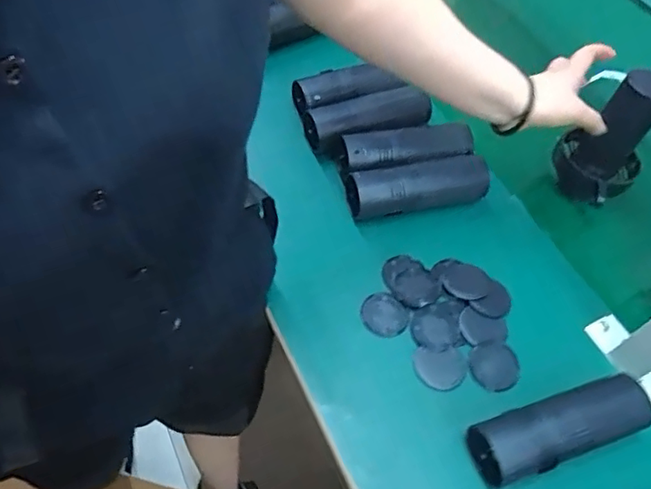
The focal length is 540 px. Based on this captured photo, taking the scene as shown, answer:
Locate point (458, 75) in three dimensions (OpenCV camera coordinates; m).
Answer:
(0.121, -0.154, 0.499)

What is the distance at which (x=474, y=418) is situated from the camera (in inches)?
20.84

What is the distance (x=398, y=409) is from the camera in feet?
1.727

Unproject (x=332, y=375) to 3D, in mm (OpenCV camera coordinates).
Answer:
(7, 129, 535)

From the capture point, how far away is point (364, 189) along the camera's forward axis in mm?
618

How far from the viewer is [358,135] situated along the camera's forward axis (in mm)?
649

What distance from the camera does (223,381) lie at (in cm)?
55.9

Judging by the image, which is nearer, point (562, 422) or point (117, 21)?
point (117, 21)

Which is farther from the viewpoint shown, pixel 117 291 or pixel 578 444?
pixel 578 444

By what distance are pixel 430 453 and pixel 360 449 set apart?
6.7cm

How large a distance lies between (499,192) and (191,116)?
52.7 cm

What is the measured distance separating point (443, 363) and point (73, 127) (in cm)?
44.2

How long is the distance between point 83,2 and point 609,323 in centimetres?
59.5

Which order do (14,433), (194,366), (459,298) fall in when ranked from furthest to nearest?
(459,298)
(194,366)
(14,433)

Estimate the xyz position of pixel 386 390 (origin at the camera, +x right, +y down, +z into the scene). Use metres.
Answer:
(0.060, 0.144, 0.536)

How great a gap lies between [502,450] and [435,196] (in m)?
0.305

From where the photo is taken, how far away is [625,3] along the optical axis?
3.260 ft

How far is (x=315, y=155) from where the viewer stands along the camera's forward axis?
27.44 inches

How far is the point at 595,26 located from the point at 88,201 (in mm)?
1092

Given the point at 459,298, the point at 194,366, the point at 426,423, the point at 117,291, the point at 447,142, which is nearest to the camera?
the point at 117,291

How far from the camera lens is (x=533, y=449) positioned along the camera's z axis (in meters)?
0.470

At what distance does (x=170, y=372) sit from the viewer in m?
0.424

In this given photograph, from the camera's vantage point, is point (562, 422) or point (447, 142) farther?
point (447, 142)
